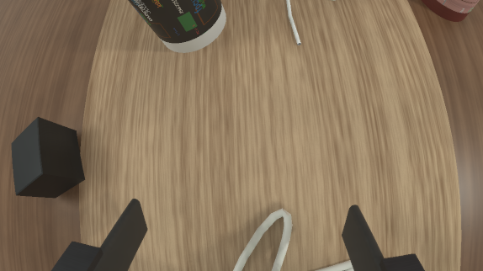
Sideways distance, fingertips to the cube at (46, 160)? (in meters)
Left by 0.152 m
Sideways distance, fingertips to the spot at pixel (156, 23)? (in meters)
Left by 0.064 m
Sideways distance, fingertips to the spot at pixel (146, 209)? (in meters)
Left by 0.075 m
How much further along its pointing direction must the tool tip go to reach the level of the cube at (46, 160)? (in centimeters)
3.3 cm
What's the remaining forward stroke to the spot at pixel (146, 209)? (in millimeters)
44 mm
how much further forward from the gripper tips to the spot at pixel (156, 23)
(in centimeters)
7.9 cm
